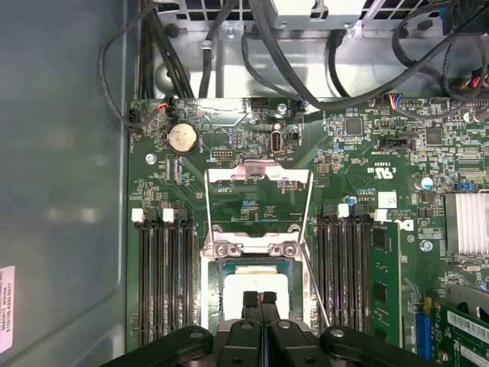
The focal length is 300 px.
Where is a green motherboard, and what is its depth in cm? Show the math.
Position in the image: (357, 181)
Endpoints: (128, 227), (446, 228)
Span in the image = sqrt((446 - 128)**2 + (228 - 227)**2) = 318 px
Actual span ~ 22.4 cm
Distance from the camera = focal length * actual span / span in the image = 300 * 22.4 / 318 = 21.1 cm
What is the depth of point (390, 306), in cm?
18.3
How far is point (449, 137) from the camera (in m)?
0.216
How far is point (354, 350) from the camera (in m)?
0.097
